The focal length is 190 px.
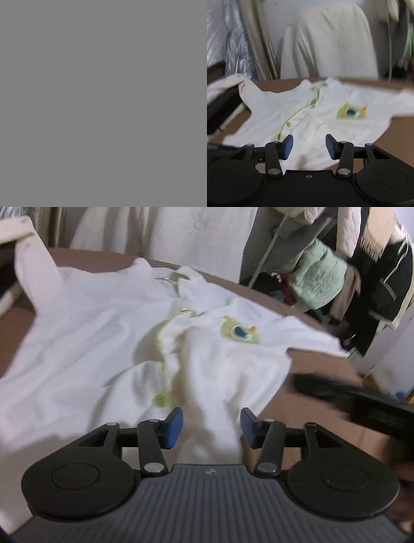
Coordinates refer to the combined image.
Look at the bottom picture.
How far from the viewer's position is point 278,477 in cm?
6.0

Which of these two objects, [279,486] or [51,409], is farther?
[51,409]

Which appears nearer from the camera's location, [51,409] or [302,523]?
[302,523]

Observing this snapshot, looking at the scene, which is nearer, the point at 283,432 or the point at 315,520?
the point at 315,520

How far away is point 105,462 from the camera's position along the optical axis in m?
0.061

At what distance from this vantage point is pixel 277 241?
83.9cm

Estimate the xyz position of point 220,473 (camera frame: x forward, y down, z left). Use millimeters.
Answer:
(62, 34, -4)

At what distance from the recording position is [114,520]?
38 millimetres

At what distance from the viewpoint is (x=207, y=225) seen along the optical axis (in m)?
0.595

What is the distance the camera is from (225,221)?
597mm

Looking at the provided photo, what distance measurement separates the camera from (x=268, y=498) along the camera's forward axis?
4.9 centimetres

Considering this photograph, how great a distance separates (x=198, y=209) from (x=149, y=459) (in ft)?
2.703

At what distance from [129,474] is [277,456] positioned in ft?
0.188

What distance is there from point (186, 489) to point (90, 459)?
1.58 inches

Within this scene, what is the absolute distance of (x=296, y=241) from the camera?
792 millimetres

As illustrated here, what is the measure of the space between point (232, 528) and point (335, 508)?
0.104ft

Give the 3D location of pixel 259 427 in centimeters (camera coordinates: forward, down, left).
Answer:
(10.1, 2.8, -2.7)
